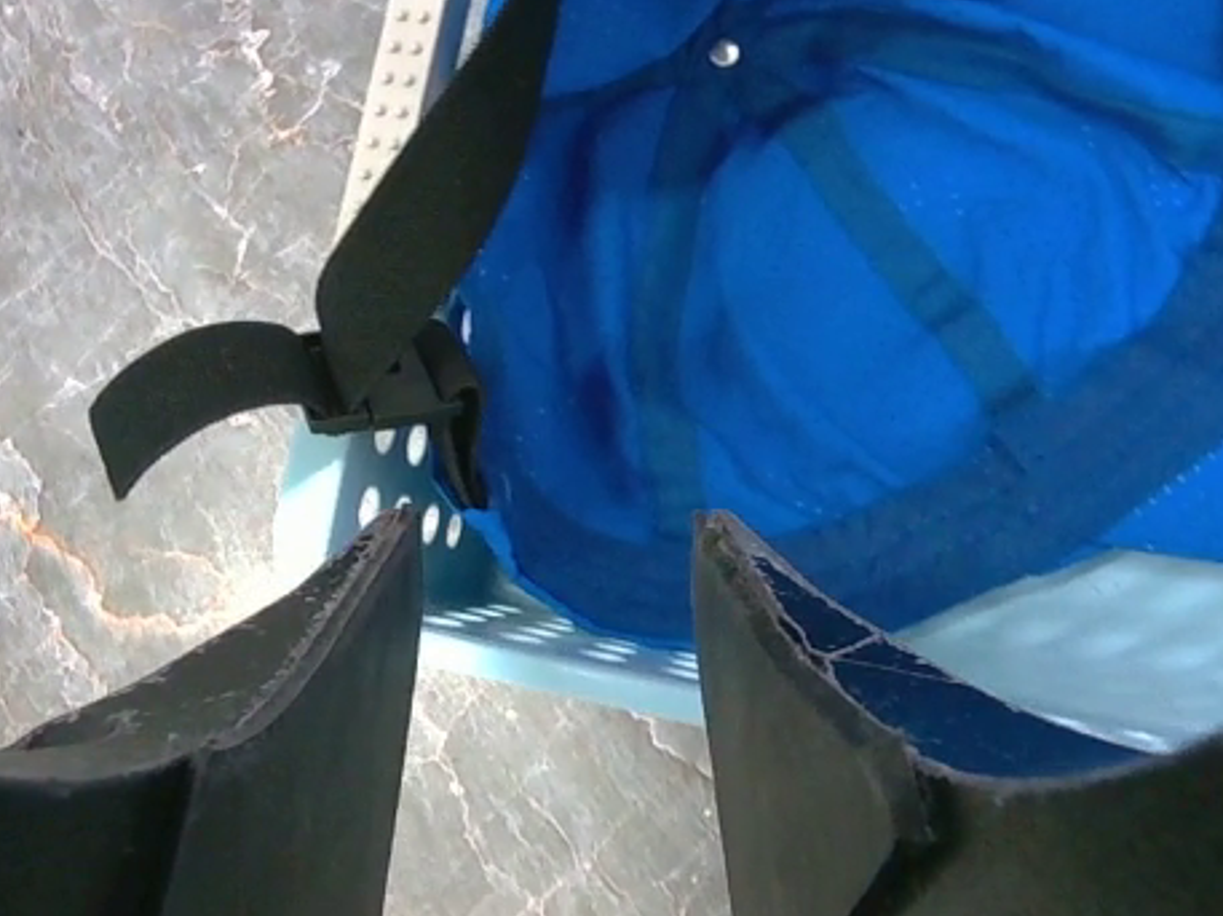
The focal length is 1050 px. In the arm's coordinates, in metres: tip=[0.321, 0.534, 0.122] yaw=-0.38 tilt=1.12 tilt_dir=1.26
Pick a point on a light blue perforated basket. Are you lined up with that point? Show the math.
Light blue perforated basket: at (1136, 649)
Spot straight below the gripper: (605, 583)
Gap right in the picture ≈ 0.114 m
Gap up in the picture ≈ -0.014 m
Picture right, in the arm's axes = (cos(yaw), sin(yaw)) = (cos(-0.38), sin(-0.38)) = (0.929, -0.371)
Picture up, in the arm's axes = (-sin(yaw), cos(yaw)) = (0.371, 0.929)
Move = gap right × picture right + gap up × picture up = 0.114 × (0.929, -0.371) + (-0.014) × (0.371, 0.929) = (0.101, -0.055) m
Target = tip + move = (0.321, 0.534) + (0.101, -0.055) = (0.422, 0.479) m
Length of the move = √(0.101² + (-0.055)²) = 0.115 m
Lined up (within 0.02 m)? 0.115 ≥ 0.02, so no
